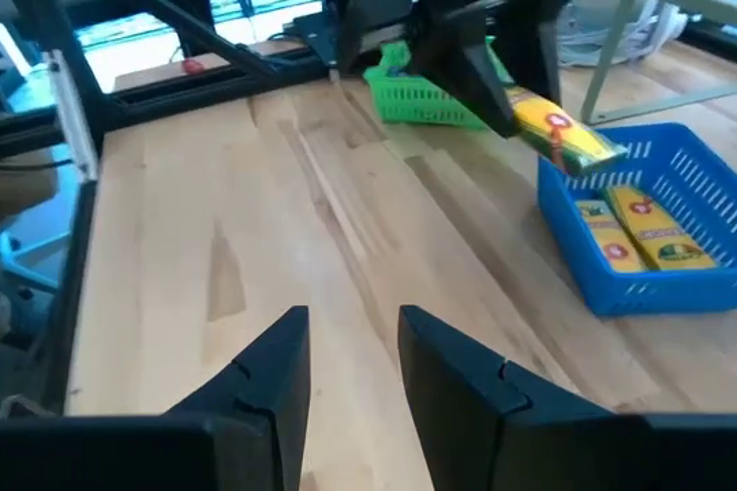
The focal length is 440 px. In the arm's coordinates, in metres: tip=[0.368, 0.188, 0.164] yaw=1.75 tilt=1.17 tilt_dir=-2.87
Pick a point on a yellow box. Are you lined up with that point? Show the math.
Yellow box: at (670, 250)
Spot straight below the gripper: below the picture
Offset right in the picture ≈ 0.202 m
Offset up in the picture ≈ 0.151 m
Picture right, in the arm's axes = (cos(yaw), sin(yaw)) = (cos(1.75), sin(1.75)) = (-0.178, 0.984)
Picture up, in the arm's axes = (-sin(yaw), cos(yaw)) = (-0.984, -0.178)
Move = offset right · picture right + offset up · picture up = 0.202 · (-0.178, 0.984) + 0.151 · (-0.984, -0.178) = (-0.185, 0.172) m
New position = tip + move = (0.368, 0.188) + (-0.185, 0.172) = (0.183, 0.360) m
Distance to move = √((-0.185)² + 0.172²) = 0.253 m
Lined up (within 0.02 m)? 0.253 ≥ 0.02, so no
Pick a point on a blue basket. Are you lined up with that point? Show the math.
Blue basket: at (673, 168)
Spot straight below the gripper: below the picture
Offset right in the picture ≈ 0.236 m
Offset up in the picture ≈ 0.221 m
Picture right, in the arm's axes = (cos(yaw), sin(yaw)) = (cos(1.75), sin(1.75)) = (-0.178, 0.984)
Picture up, in the arm's axes = (-sin(yaw), cos(yaw)) = (-0.984, -0.178)
Move = offset right · picture right + offset up · picture up = 0.236 · (-0.178, 0.984) + 0.221 · (-0.984, -0.178) = (-0.259, 0.193) m
New position = tip + move = (0.368, 0.188) + (-0.259, 0.193) = (0.109, 0.381) m
Distance to move = √((-0.259)² + 0.193²) = 0.323 m
Lined up (within 0.02 m)? 0.323 ≥ 0.02, so no
